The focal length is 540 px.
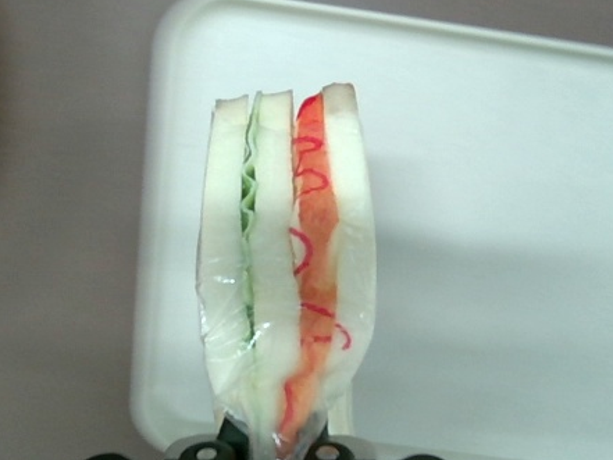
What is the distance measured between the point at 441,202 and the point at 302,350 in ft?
0.65

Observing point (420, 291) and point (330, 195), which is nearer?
point (330, 195)

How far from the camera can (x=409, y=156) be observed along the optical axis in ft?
0.97

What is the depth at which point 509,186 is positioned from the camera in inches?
11.76

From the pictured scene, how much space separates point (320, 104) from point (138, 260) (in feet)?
0.65

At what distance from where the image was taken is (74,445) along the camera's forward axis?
34.1 cm

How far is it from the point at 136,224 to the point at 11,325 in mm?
101

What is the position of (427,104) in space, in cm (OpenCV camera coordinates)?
(6.6, -6.8, 29.1)

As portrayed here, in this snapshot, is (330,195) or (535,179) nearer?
(330,195)

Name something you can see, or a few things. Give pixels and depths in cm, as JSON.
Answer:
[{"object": "tray", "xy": [542, 260], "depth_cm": 30.6}, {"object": "plastic-wrapped sandwich", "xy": [288, 260], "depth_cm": 12.9}]

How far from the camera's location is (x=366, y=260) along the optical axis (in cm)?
13.1

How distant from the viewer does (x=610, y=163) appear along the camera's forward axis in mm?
295

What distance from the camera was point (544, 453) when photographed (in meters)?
0.33

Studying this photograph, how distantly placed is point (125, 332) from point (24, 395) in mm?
78

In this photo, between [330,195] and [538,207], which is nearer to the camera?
[330,195]

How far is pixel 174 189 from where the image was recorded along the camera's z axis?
0.30 m

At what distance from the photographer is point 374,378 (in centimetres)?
32.3

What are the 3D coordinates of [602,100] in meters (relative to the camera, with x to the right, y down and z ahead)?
(0.161, -0.070, 0.289)
